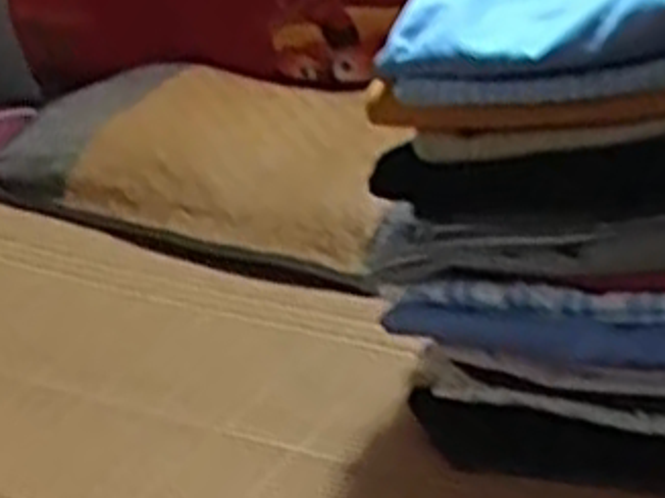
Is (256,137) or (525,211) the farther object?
(256,137)

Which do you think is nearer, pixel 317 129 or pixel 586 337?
pixel 586 337

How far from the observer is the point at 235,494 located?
0.84 m

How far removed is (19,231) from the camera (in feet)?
4.32

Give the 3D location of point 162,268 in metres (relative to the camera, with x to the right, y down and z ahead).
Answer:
(-0.167, 0.019, 1.208)

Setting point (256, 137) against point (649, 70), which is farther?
point (256, 137)

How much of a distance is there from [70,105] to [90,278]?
1.378 ft

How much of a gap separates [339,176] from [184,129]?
22.4cm

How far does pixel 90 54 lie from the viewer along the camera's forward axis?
170.8cm

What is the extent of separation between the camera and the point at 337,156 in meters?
1.26

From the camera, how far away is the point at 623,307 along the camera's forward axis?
77.0 centimetres

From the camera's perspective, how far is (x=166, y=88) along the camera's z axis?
1430mm

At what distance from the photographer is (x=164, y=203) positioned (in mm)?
1293

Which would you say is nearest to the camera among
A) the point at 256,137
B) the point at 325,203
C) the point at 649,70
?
the point at 649,70

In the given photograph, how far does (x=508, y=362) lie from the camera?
2.652 ft

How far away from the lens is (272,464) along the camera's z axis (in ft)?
2.89

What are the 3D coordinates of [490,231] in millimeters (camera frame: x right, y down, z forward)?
(103, -11, 817)

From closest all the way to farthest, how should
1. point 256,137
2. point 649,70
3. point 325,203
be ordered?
1. point 649,70
2. point 325,203
3. point 256,137

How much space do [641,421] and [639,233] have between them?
0.12m

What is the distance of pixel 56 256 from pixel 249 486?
49.1 centimetres

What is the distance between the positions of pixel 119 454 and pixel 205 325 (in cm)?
19.6

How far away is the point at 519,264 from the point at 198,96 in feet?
2.27

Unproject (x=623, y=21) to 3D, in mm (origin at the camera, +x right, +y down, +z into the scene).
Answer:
(166, -130, 724)
